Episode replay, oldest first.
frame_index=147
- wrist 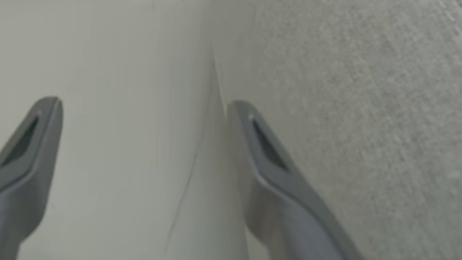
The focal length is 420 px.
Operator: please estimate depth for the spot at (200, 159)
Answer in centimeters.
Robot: About 48.1 centimetres
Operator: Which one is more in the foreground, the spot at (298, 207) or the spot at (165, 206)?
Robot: The spot at (298, 207)
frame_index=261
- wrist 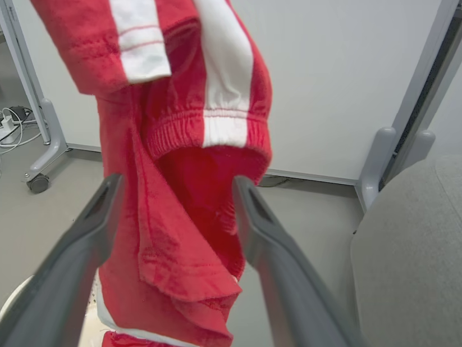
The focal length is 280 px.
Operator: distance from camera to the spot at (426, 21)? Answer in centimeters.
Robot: About 55.5 centimetres
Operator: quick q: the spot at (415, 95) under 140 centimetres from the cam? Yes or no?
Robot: Yes
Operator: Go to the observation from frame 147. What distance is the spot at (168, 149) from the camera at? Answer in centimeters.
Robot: About 48.3 centimetres
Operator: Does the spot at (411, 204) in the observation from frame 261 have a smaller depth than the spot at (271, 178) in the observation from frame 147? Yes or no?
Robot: No
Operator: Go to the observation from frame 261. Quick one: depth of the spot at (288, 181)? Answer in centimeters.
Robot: About 89.1 centimetres
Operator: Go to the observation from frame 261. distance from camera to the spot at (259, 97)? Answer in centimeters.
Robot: About 11.9 centimetres
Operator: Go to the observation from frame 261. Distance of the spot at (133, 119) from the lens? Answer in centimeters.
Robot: About 11.8 centimetres
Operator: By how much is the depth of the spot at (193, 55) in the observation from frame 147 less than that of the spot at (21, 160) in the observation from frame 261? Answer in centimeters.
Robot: 34.1 centimetres
